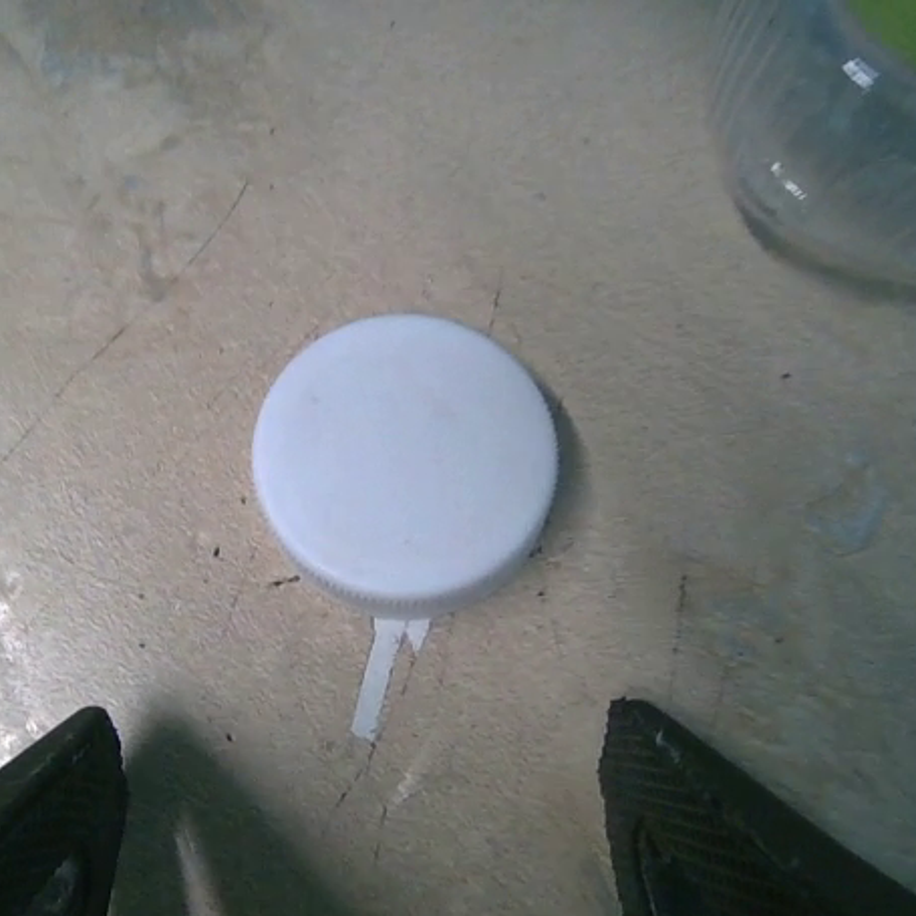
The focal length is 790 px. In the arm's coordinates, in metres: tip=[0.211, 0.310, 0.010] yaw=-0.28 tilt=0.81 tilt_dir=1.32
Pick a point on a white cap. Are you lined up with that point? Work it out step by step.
White cap: at (405, 458)
Where the gripper would land, going straight down: (363, 747)
Error right in the image: about 0.006 m
Error up in the image: about 0.036 m
Image right, in the arm's axes = (cos(yaw), sin(yaw)) = (cos(-0.28), sin(-0.28)) = (0.961, -0.276)
Image up, in the arm's axes = (-sin(yaw), cos(yaw)) = (0.276, 0.961)
Move = error right * image right + error up * image up = 0.006 * (0.961, -0.276) + 0.036 * (0.276, 0.961) = (0.016, 0.033) m
New position = tip + move = (0.211, 0.310) + (0.016, 0.033) = (0.227, 0.343) m
Distance to move = sqrt(0.016^2 + 0.033^2) = 0.037 m
Lined up (within 0.02 m)? 0.037 >= 0.02, so no
